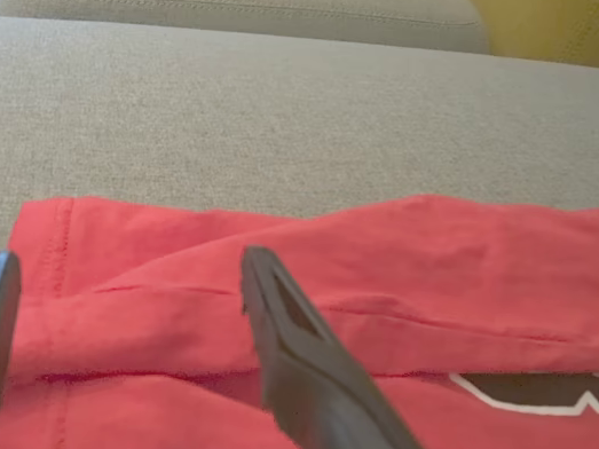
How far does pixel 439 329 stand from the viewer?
0.200m

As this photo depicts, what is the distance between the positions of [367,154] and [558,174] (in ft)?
0.326

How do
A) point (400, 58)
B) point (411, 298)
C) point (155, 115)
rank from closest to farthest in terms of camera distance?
1. point (411, 298)
2. point (155, 115)
3. point (400, 58)

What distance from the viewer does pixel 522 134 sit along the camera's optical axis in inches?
13.99

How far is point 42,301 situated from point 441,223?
0.150 meters

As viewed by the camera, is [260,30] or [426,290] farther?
[260,30]

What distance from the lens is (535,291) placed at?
0.232 metres

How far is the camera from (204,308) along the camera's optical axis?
16.2 cm

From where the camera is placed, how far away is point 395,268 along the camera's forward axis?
0.214 m

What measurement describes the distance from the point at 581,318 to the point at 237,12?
44.5cm

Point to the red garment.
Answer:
[425, 423]

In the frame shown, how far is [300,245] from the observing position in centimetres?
20.2

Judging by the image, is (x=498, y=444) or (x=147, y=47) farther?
(x=147, y=47)

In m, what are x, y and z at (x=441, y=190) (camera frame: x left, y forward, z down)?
(-0.062, 0.285, -0.016)

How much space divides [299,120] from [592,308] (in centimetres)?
14.8

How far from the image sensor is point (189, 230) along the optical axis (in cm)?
19.8

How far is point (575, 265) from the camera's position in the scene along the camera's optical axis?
0.245 m

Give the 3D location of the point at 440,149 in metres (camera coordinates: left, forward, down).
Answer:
(-0.068, 0.315, -0.038)
